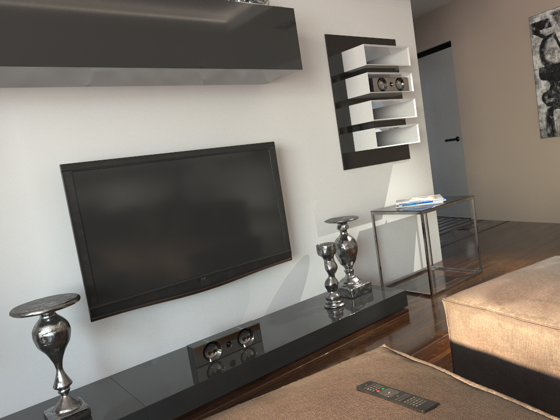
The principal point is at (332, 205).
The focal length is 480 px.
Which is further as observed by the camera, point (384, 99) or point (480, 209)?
point (480, 209)

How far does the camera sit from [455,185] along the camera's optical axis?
591 centimetres

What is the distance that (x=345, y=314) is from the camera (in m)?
2.65

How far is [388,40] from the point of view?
11.7 feet

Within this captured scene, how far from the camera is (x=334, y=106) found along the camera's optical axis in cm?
323

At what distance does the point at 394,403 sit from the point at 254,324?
1466 mm

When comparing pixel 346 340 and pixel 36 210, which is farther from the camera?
pixel 346 340

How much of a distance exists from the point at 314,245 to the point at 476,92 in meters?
3.21

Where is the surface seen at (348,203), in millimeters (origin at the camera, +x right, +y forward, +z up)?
(108, 3297, 14)

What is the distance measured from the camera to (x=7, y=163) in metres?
2.02

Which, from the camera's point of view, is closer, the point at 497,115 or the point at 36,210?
the point at 36,210

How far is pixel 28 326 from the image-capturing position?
206cm

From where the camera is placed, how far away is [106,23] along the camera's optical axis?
1924 mm

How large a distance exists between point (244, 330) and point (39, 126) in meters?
1.31

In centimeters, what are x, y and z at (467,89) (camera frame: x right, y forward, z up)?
(153, 543, 131)

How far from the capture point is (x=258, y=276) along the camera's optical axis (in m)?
2.81

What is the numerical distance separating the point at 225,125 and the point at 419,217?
69.9 inches

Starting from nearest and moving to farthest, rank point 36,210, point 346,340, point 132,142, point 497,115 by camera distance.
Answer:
point 36,210 → point 132,142 → point 346,340 → point 497,115

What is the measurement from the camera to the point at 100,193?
6.98 feet

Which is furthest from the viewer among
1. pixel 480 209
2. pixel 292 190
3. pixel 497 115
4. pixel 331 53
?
pixel 480 209

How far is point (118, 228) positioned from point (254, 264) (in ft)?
2.42

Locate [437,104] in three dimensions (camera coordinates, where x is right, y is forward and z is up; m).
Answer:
(1.29, 5.93, 1.24)

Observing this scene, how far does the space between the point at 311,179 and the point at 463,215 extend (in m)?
3.30
